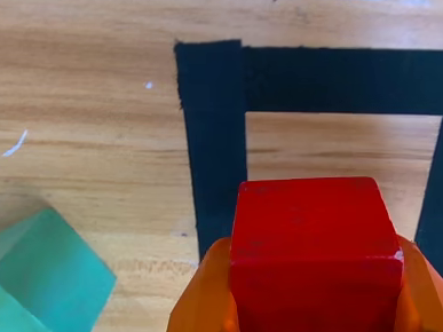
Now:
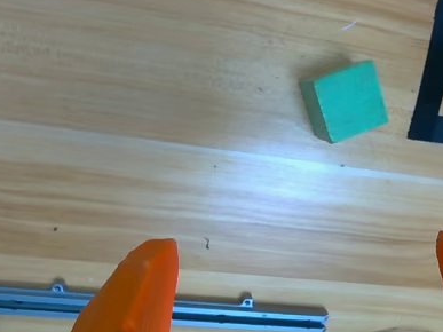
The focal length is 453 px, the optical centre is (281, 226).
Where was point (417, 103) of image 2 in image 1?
[198, 252]
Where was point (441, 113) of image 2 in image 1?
hidden
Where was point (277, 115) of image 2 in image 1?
out of view
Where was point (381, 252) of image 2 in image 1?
out of view
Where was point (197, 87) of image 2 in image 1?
out of view
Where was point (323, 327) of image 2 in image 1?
out of view
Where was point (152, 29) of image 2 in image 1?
out of view
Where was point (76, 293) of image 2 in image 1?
out of view
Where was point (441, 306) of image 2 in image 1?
out of view
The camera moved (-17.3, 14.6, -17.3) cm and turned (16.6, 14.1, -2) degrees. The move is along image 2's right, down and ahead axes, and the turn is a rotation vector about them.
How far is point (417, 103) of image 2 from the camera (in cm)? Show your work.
In image 1: (198, 252)
Lens distortion: small
With the camera's turn undone = (198, 252) rotated by (-16.6, -14.1, 2) degrees = (61, 393)
Disparity in x = 61 − 417 = -356 px
Pixels from centre = 61 − 281 = -220 px
Depth = (focal length × move right − pixels from centre × move ahead) ÷ disparity = (453 × (-17.3) − (-220) × (-17.3)) ÷ (-356) = (-7836.9 − 3806) ÷ (-356) = -11642.9 ÷ (-356) = 32.7 cm
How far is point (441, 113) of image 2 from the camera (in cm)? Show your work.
In image 1: hidden, so can't triangulate
Depth by eye ≈ 33.2 cm
